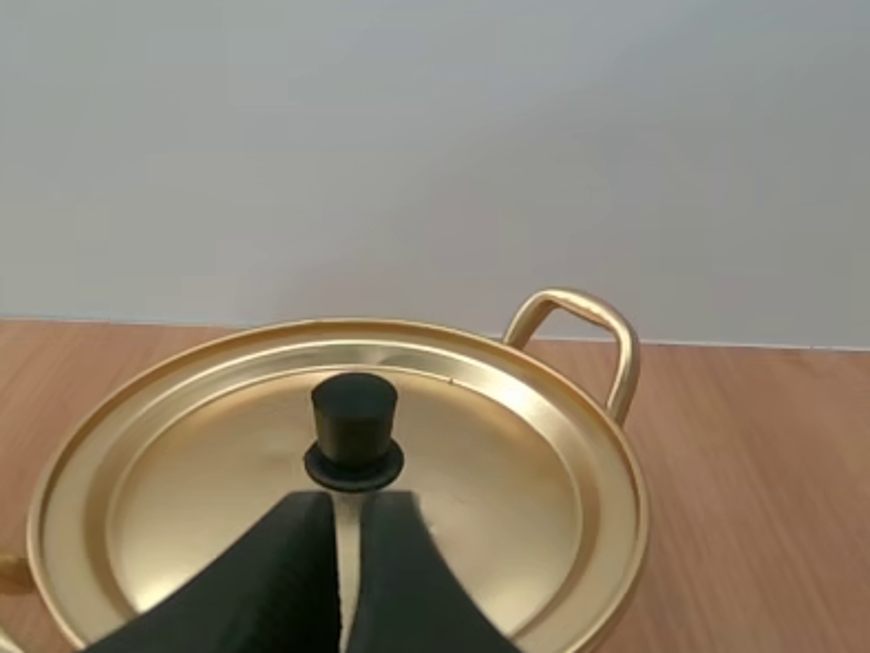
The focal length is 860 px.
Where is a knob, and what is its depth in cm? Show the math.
Pixel: (356, 426)
Edge pixels: (354, 373), (354, 493)
Apparent size = 493 - 373 = 120 px
Physical size: about 3.2 cm
Distance from the camera = focal length * physical size / apparent size = 860 * 3.2 / 120 = 22.9 cm
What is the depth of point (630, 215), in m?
0.41
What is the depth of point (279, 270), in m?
0.43
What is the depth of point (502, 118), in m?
0.39
